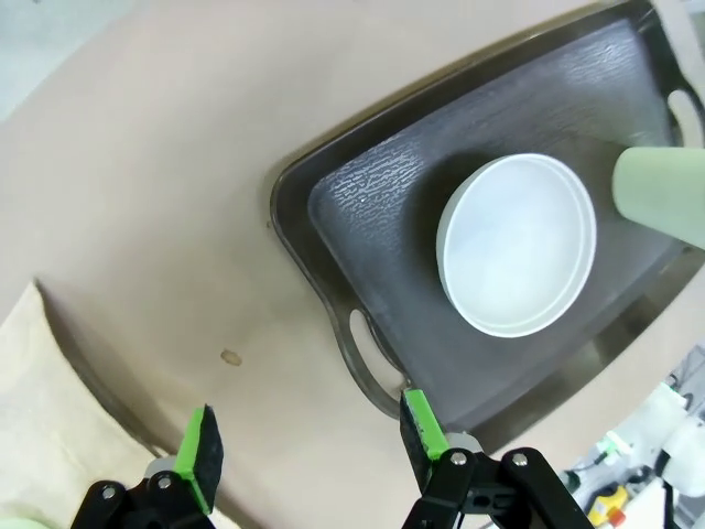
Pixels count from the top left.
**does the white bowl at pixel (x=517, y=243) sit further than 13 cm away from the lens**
Yes

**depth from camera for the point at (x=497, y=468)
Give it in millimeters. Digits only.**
106

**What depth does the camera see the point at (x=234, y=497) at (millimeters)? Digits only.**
311

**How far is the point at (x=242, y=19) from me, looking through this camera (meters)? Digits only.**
0.210

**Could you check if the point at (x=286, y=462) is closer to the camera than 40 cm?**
Yes

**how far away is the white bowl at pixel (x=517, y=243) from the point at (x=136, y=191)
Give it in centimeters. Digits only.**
26.0

